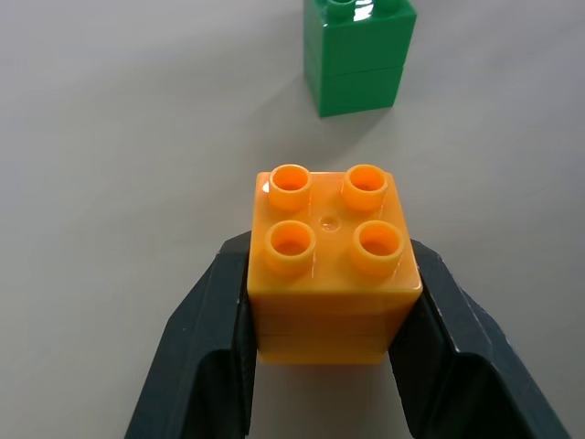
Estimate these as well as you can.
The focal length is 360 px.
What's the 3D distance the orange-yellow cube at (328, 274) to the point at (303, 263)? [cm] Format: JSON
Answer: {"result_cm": 0.6}
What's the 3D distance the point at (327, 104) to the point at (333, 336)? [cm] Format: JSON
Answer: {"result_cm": 9.2}
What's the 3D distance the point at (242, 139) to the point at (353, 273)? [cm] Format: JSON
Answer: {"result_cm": 8.9}
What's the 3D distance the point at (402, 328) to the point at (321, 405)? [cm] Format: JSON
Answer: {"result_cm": 2.3}
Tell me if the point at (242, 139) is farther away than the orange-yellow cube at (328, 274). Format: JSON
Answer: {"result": true}
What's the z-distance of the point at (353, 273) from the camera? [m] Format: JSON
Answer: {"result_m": 0.068}
